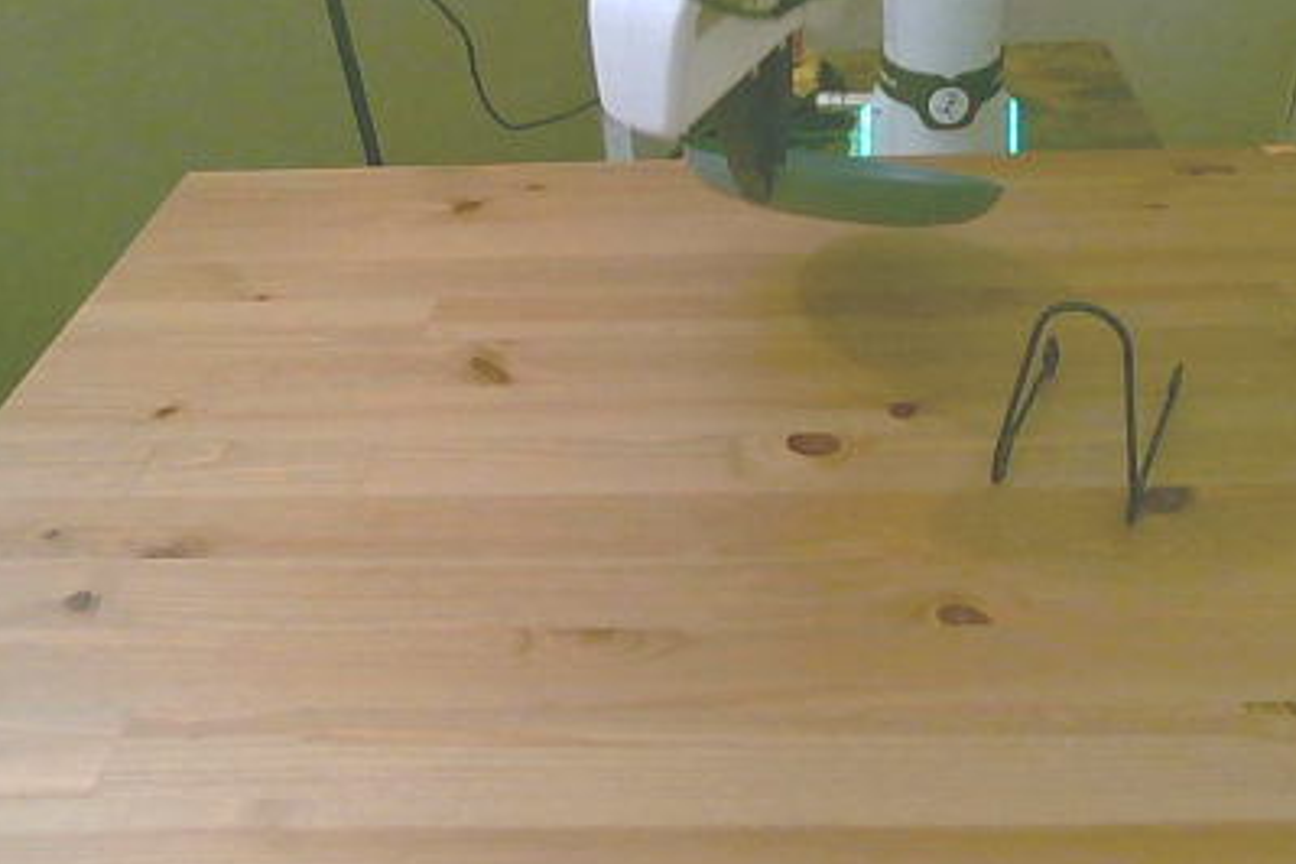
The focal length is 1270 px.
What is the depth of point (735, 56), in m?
0.593
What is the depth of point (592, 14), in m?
0.543
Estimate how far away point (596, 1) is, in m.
0.539
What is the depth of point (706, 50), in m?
0.569
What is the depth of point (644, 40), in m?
0.533
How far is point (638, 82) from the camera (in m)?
0.547
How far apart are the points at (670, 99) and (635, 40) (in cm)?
3.1
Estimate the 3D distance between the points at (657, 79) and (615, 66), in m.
0.022
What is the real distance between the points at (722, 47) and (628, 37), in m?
0.058
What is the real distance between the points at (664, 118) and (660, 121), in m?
0.002
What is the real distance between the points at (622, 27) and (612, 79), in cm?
2.7
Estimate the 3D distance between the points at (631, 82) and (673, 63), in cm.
2.1
